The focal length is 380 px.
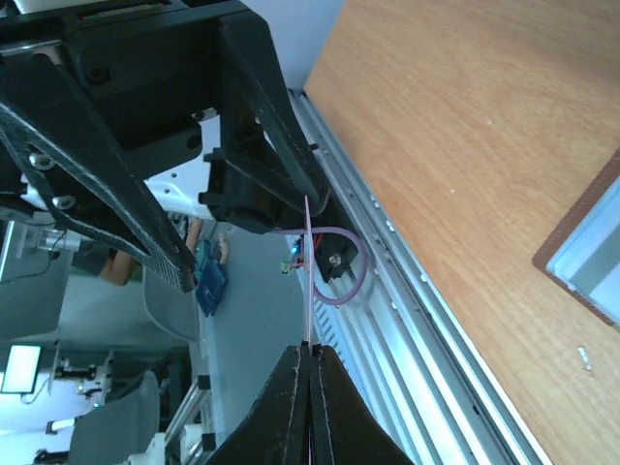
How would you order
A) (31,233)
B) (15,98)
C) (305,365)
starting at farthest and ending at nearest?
(31,233) → (15,98) → (305,365)

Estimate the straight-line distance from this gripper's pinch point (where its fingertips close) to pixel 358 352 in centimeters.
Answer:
30.9

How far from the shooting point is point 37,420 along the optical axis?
305.6 cm

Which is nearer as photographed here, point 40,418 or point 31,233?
point 31,233

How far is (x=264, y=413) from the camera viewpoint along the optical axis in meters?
0.060

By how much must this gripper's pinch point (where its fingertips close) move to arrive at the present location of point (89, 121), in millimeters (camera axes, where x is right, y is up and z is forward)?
(-64, 65, 15)

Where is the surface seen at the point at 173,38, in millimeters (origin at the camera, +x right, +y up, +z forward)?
(-49, 70, 138)

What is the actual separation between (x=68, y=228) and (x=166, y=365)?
354.5 centimetres

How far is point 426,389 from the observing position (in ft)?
1.009

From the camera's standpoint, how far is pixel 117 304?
2.980m

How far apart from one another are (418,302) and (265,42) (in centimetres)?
26.7

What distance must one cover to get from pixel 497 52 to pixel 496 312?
0.674ft

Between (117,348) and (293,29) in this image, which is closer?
(293,29)

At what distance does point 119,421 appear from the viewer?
1576 mm

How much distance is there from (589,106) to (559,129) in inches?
0.79

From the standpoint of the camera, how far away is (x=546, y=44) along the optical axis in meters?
0.269

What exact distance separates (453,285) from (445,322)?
0.032m

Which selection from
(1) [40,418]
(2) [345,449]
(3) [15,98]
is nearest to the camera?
(2) [345,449]

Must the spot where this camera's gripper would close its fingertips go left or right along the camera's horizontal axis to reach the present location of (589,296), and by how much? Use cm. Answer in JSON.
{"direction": "right", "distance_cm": 15.6}

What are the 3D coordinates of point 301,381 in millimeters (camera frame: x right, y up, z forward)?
(-1, -30, 74)

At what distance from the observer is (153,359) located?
328.5 centimetres

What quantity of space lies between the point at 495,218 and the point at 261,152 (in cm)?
19.5

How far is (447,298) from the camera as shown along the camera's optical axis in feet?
1.010

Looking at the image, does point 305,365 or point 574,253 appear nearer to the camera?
point 305,365

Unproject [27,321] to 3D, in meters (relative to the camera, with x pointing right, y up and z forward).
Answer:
(-0.638, -0.209, 0.860)

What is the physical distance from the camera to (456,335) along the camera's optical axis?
0.973 feet

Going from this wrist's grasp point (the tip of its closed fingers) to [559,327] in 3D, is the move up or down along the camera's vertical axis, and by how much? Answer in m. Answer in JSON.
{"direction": "down", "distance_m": 0.026}
